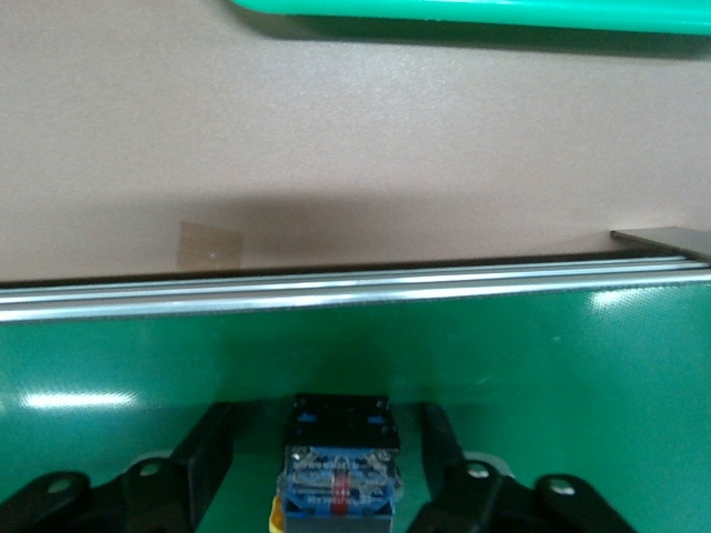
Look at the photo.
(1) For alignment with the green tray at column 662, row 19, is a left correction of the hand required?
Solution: No.
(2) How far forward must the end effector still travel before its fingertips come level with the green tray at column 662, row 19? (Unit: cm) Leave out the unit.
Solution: 1.0
